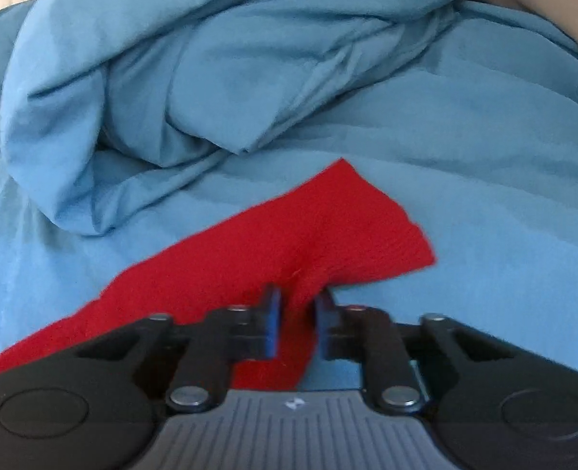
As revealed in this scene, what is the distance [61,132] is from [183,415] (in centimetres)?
20.6

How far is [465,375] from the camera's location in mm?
62

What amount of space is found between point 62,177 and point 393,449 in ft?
0.750

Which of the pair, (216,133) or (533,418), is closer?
(533,418)

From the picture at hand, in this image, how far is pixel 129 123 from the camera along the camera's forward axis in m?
0.204

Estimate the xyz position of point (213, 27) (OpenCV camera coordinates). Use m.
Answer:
(-0.049, -0.133, 0.200)

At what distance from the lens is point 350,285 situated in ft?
0.477

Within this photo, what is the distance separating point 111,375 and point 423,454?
59 mm

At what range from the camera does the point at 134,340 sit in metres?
0.081

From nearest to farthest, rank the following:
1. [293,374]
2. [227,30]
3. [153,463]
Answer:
[153,463], [293,374], [227,30]

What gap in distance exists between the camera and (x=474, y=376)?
0.062 m

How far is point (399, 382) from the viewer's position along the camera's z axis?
0.064 metres

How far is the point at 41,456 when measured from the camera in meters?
0.039

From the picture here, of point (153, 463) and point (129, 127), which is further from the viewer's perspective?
point (129, 127)

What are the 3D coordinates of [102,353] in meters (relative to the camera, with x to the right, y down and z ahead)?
(-0.045, 0.029, 0.076)

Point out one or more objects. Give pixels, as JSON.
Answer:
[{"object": "garment", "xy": [280, 242]}]

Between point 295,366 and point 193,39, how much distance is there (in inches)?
7.79

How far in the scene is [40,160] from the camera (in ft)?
0.626
